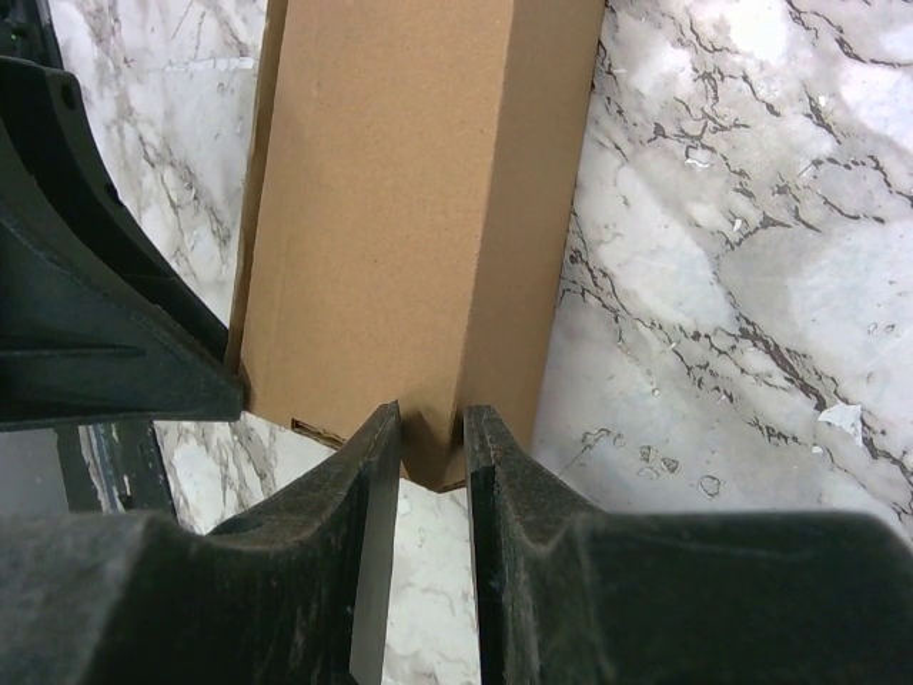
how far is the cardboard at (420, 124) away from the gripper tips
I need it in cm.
7.6
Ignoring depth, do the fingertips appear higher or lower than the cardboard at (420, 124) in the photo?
lower
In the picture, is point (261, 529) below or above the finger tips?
below
